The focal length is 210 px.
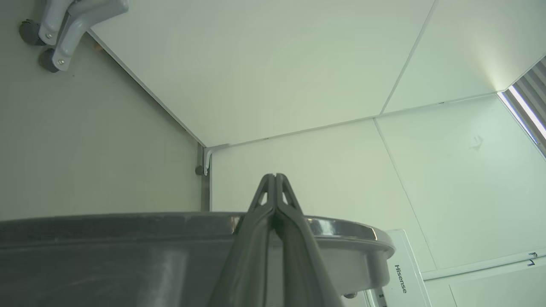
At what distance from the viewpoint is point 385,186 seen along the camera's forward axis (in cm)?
89.5

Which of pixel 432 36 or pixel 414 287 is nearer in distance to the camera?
pixel 414 287

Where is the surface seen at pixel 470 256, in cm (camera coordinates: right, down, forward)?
(75.8, 41.4, 75.3)

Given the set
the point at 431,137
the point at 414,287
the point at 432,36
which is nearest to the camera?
the point at 414,287

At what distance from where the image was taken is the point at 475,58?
75.6cm

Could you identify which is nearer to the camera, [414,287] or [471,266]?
[414,287]

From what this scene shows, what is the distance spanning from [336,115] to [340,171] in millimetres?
259

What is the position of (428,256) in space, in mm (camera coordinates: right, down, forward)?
(601, 416, 776)

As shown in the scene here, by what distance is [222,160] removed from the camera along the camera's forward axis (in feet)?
3.518

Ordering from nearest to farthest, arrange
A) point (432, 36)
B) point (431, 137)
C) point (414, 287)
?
1. point (414, 287)
2. point (432, 36)
3. point (431, 137)

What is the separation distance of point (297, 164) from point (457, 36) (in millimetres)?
752

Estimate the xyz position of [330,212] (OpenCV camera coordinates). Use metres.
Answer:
(0.249, 0.276, 0.887)

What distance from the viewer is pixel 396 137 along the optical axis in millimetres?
970

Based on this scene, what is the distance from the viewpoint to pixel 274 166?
3.307 feet

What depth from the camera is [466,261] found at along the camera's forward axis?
0.751 meters

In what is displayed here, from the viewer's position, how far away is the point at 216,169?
3.472 ft

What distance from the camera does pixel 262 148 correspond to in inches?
41.73

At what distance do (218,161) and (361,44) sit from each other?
31.66 inches

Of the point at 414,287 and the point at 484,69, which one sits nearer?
the point at 414,287

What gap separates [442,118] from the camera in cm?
96.3

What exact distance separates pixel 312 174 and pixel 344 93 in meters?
0.379

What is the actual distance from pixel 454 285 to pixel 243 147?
1.033m

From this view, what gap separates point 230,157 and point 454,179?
1014mm
